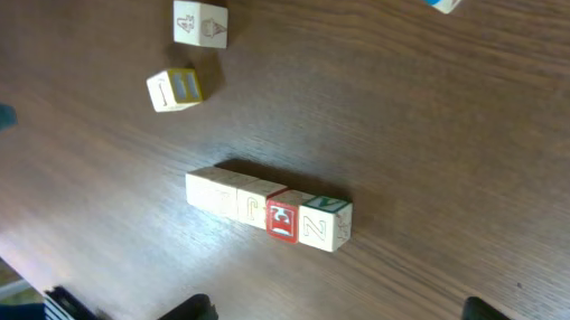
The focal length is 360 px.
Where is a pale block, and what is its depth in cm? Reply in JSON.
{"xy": [324, 212], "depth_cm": 25.7}
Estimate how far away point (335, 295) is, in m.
0.309
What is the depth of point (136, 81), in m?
0.373
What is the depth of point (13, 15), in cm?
46.1
